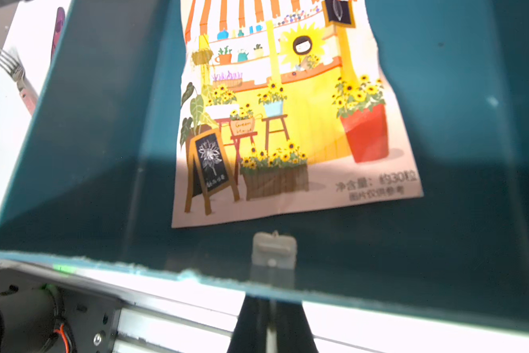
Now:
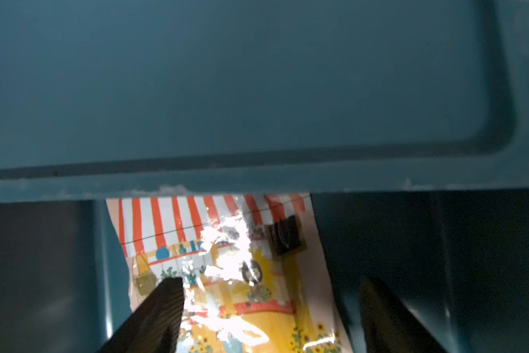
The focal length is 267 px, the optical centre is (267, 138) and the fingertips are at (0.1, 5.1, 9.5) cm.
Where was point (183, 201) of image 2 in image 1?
out of view
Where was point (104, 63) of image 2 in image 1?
out of view
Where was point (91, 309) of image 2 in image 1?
[143, 96]
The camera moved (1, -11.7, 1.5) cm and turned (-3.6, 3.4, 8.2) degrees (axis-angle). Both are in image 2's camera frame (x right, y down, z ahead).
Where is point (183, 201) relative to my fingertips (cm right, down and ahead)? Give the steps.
In image 1: out of view, so can't triangulate
Estimated depth: about 13.6 cm
Right of the camera: about -4.3 cm
Down from the camera: about 3.0 cm
From the fingertips = (right, down, depth) - fingertips = (-4.3, 3.0, 13.6) - (0.1, 5.1, 9.5) = (-4.4, -2.1, 4.1) cm
Between the fingers? no
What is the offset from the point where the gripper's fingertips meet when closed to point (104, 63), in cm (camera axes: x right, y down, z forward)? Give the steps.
In image 1: out of view, so can't triangulate
Estimated depth: about 8.0 cm
Right of the camera: about -4.9 cm
Down from the camera: about -2.1 cm
From the fingertips = (right, down, depth) - fingertips = (-4.9, -2.1, 8.0) - (0.1, 5.1, 9.5) = (-5.0, -7.2, -1.5) cm
Between the fingers? no
